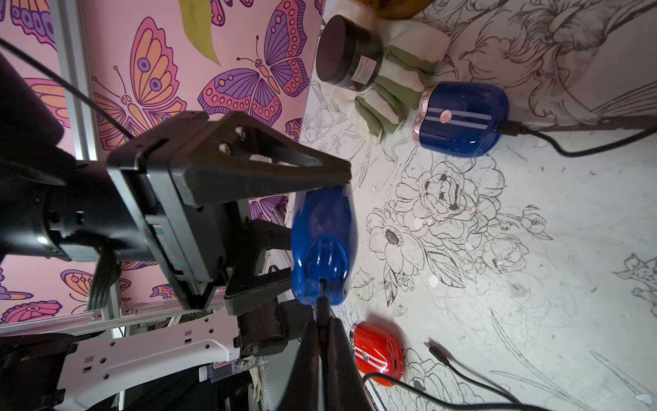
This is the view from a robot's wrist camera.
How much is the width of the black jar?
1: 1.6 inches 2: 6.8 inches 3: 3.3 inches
3
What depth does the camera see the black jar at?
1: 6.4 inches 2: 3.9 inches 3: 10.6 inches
3
